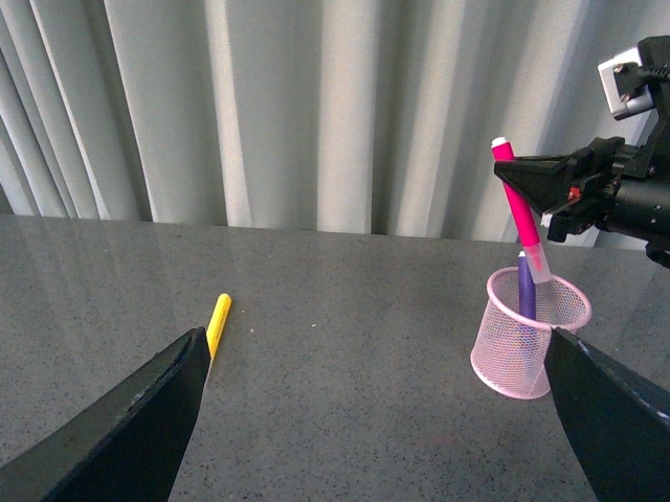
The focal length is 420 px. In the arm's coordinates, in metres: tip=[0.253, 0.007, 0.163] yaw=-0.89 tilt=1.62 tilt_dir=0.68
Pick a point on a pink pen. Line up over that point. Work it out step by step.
Pink pen: at (500, 149)
Going straight down, the gripper lands: below the picture
Offset right in the picture ≈ 0.119 m
Offset up in the picture ≈ 0.237 m
Picture right, in the arm's axes = (cos(yaw), sin(yaw)) = (cos(-0.89), sin(-0.89)) = (0.629, -0.777)
Picture up, in the arm's axes = (-sin(yaw), cos(yaw)) = (0.777, 0.629)
Move = offset right × picture right + offset up × picture up = 0.119 × (0.629, -0.777) + 0.237 × (0.777, 0.629) = (0.259, 0.057) m
Target = tip + move = (0.253, 0.007) + (0.259, 0.057) = (0.512, 0.064) m
Distance to move = √(0.259² + 0.057²) = 0.265 m
Already lined up (within 0.02 m)? 0.265 ≥ 0.02, so no
